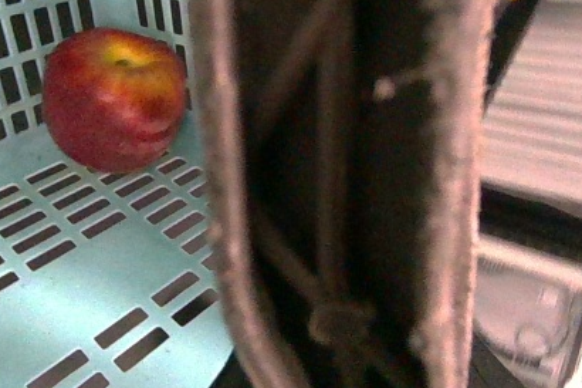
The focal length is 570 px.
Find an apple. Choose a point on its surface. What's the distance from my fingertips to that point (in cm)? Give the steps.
Where the fingertips would meet: at (335, 243), depth ≈ 10.2 cm
Apple: at (117, 97), depth ≈ 29.5 cm
Forward = object depth − fingertip depth = 29.5 − 10.2 = 19.3 cm
Right of the fingertips ≈ -9.7 cm
Down from the fingertips ≈ -3.5 cm
Straight-line distance = √(forward² + right² + down²) = √(19.3² + (-9.7)² + (-3.5)²) = 21.9 cm
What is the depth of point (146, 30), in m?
0.336
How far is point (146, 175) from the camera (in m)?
0.318
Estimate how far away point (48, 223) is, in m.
0.291
